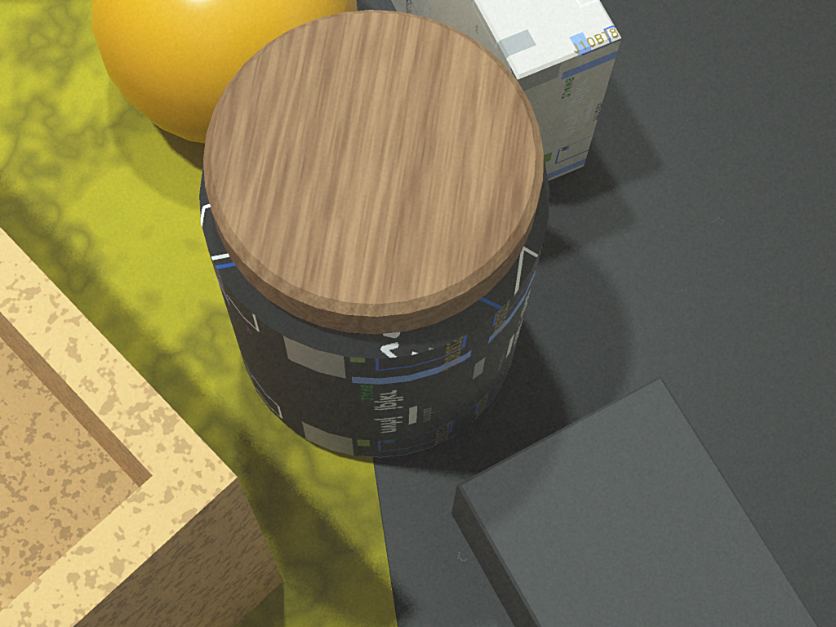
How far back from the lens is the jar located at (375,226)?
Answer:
29.0 centimeters.
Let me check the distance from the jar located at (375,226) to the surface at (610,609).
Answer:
11.7 centimeters.
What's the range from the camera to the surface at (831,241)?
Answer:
41.5 centimeters.
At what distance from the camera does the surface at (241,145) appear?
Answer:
29.6 centimeters.
